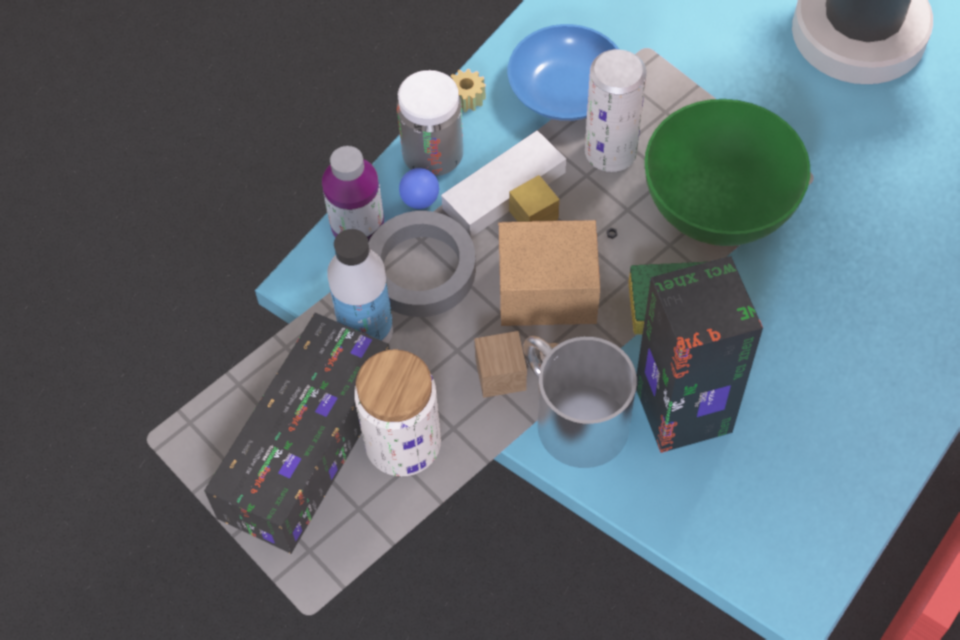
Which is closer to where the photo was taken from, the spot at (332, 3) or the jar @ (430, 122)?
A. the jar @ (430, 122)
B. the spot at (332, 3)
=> A
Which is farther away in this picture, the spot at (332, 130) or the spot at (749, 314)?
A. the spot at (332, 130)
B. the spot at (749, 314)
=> A
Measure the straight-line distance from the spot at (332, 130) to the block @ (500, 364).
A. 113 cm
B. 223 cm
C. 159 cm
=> A
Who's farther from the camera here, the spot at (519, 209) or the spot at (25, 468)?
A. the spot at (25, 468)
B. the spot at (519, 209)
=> A
